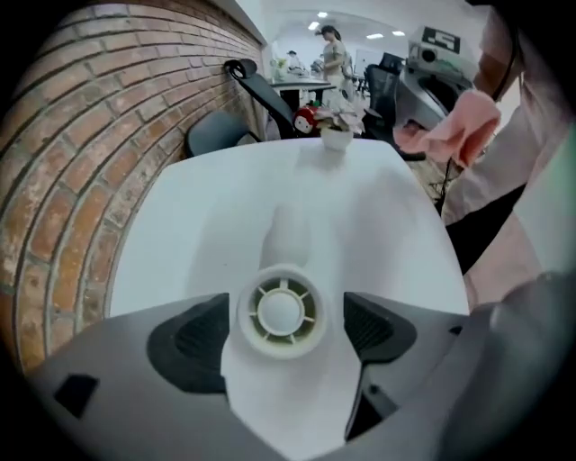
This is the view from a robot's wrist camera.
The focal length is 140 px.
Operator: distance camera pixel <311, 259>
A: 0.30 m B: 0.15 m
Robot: B
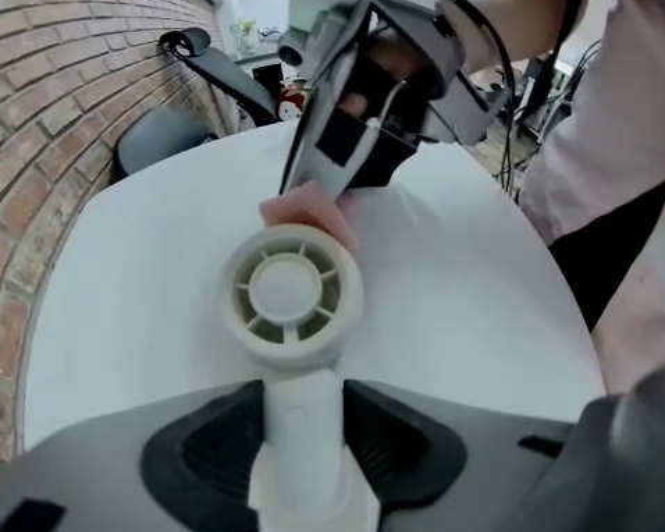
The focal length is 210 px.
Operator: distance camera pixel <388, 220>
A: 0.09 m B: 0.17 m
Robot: B
